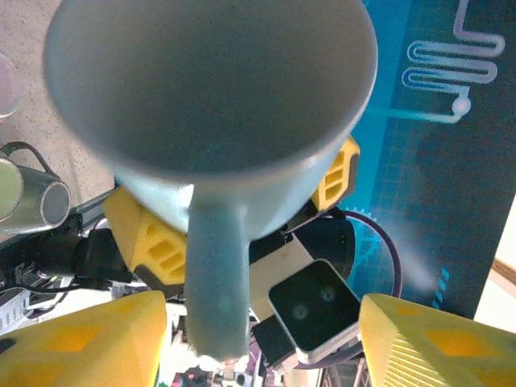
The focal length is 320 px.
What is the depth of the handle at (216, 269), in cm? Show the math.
Physical size: about 3.7 cm
Endpoints: (216, 205), (216, 359)
Size in the image = 359 - 205 = 154 px
Depth = focal length * physical size / size in the image = 320 * 3.7 / 154 = 7.7 cm
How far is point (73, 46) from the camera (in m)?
0.084
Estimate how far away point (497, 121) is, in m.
0.691
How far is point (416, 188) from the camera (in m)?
0.744
